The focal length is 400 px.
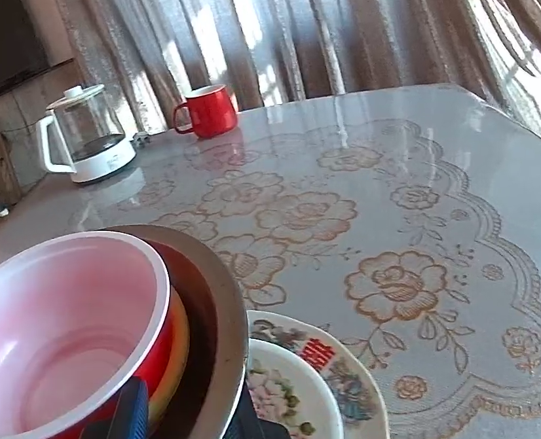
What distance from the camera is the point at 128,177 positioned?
2.223ft

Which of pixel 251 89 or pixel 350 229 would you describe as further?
pixel 251 89

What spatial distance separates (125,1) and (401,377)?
194.6cm

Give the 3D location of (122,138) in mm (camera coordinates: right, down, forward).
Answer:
(-272, -160, 715)

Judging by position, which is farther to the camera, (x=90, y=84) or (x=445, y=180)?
(x=90, y=84)

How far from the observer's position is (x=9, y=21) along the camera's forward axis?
5.386 ft

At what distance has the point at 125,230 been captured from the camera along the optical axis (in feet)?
0.643

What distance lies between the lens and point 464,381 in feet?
0.762

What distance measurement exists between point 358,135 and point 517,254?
347 mm

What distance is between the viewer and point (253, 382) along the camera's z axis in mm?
240

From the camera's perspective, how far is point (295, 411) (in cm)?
21.6

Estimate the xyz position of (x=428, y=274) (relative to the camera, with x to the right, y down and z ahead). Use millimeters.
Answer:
(138, 42, 328)

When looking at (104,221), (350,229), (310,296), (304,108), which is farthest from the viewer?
(304,108)

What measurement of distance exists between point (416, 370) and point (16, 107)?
2378 mm

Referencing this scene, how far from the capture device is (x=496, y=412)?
206 millimetres

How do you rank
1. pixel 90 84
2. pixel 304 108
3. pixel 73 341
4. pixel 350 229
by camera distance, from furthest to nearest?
pixel 90 84
pixel 304 108
pixel 350 229
pixel 73 341

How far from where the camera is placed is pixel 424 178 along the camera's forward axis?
1.549 ft

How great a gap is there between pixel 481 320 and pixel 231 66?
68.80 inches

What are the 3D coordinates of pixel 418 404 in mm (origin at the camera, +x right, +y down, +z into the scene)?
(100, 111, 226)

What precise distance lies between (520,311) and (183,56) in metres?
1.830

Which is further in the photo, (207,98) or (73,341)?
(207,98)

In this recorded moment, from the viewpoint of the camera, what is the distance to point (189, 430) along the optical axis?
100 mm

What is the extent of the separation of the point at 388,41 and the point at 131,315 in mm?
1771
